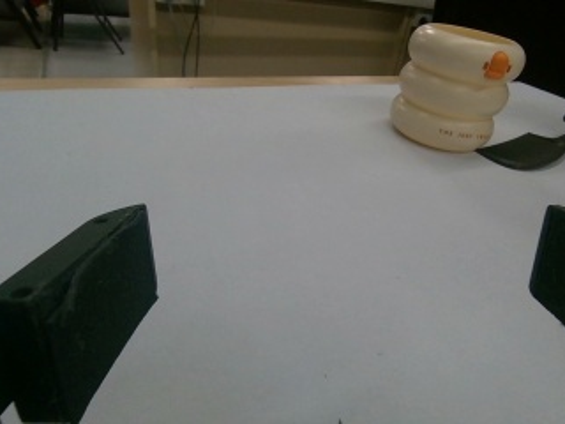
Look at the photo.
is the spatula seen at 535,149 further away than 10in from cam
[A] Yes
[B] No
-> [A]
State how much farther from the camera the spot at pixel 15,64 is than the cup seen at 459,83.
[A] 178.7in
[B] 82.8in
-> [B]
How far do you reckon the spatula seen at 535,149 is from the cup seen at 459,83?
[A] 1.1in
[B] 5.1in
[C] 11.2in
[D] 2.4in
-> [B]
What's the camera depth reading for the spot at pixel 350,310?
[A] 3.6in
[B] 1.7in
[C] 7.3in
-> [C]
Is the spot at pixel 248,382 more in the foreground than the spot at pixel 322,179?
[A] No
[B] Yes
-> [B]
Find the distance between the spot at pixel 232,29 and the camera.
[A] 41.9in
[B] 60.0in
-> [B]
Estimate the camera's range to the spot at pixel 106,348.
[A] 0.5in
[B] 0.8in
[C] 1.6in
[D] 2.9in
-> [D]
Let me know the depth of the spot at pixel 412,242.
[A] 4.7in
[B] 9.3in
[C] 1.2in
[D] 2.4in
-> [B]
